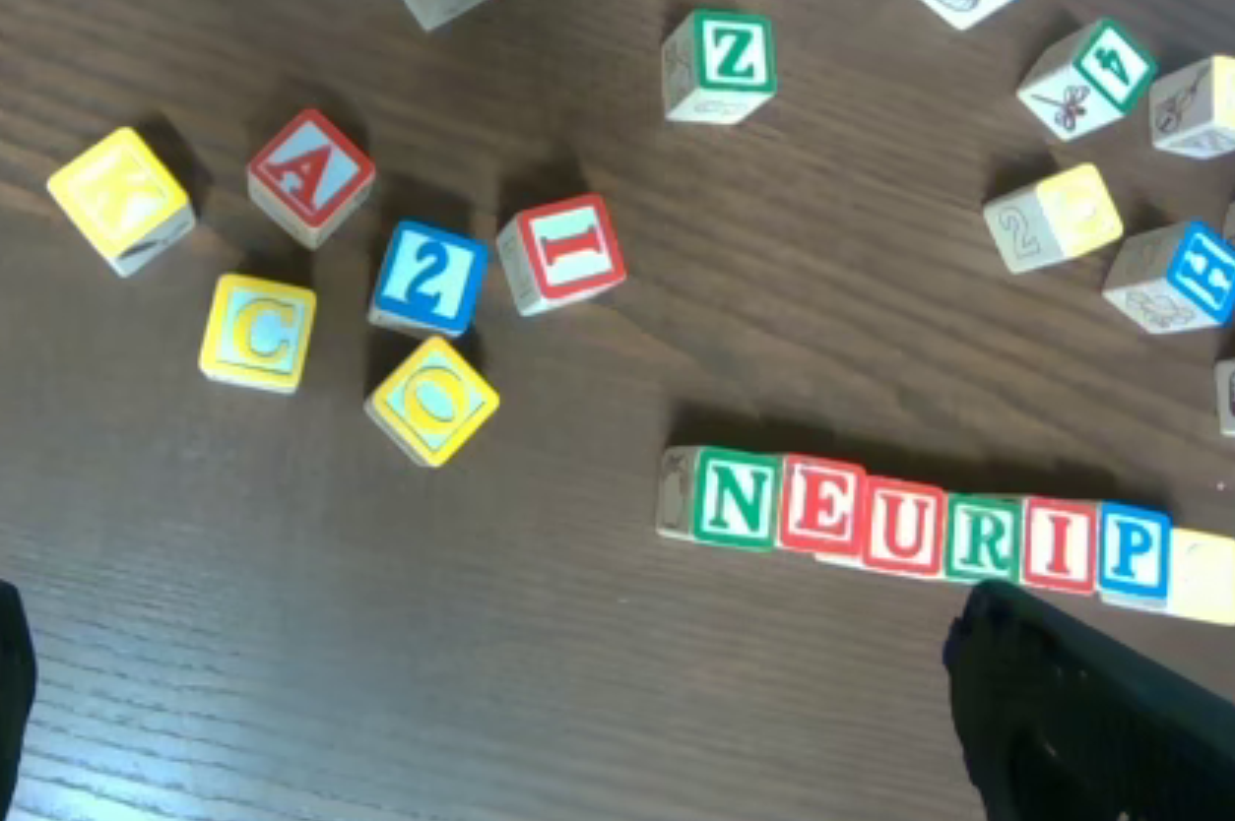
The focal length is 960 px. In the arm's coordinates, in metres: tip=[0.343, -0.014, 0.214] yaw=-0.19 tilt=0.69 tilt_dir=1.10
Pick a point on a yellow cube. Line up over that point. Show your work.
Yellow cube: pixel (432, 403)
Going straight down, the gripper lands at: (320, 540)
Offset right in the image ≈ 0.031 m
Offset up in the image ≈ 0.043 m
Image right, in the arm's axes = (cos(yaw), sin(yaw)) = (cos(-0.19), sin(-0.19)) = (0.982, -0.189)
Image up, in the arm's axes = (-sin(yaw), cos(yaw)) = (0.189, 0.982)
Move = offset right × image right + offset up × image up = 0.031 × (0.982, -0.189) + 0.043 × (0.189, 0.982) = (0.039, 0.036) m
New position = tip + move = (0.343, -0.014) + (0.039, 0.036) = (0.382, 0.022) m
Length of the move = √(0.039² + 0.036²) = 0.053 m
Lined up before the move (within 0.02 m)? 0.053 ≥ 0.02, so no
